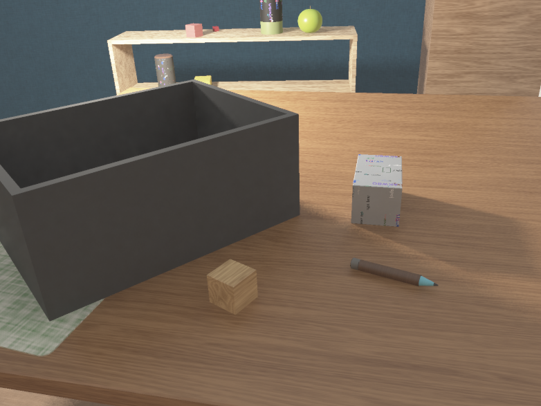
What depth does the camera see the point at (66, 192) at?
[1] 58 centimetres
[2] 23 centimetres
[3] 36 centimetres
[1] 58 centimetres
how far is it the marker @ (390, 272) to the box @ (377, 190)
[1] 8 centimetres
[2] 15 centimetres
[2] 15 centimetres
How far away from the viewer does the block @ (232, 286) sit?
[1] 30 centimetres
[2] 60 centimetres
[2] 60 centimetres
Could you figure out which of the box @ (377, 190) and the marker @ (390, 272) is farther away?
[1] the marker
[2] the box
[2] the box
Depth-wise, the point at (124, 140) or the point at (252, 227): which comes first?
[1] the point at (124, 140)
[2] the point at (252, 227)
[2] the point at (252, 227)
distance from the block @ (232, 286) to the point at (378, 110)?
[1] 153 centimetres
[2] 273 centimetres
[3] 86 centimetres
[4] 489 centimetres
[3] 86 centimetres
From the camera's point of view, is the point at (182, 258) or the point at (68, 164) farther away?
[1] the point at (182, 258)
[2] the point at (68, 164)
[2] the point at (68, 164)
